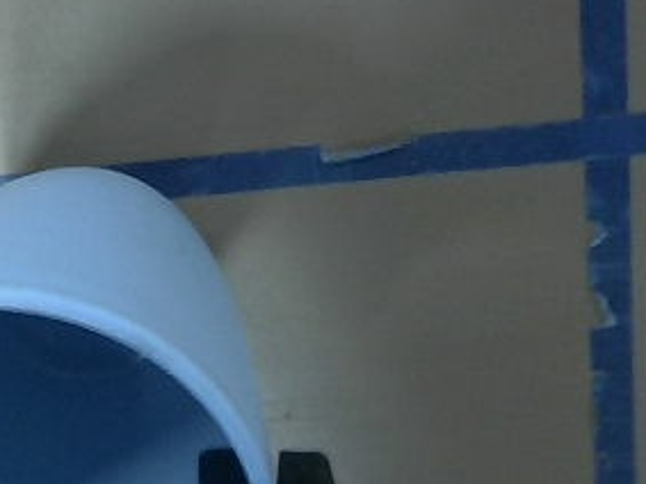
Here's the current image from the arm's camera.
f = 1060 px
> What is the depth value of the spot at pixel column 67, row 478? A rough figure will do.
approximately 9 inches
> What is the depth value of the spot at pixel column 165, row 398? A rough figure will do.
approximately 10 inches
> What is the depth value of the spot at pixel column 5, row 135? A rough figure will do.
approximately 10 inches
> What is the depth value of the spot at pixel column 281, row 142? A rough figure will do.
approximately 10 inches
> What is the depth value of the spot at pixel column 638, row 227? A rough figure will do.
approximately 10 inches
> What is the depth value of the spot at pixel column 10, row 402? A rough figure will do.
approximately 9 inches
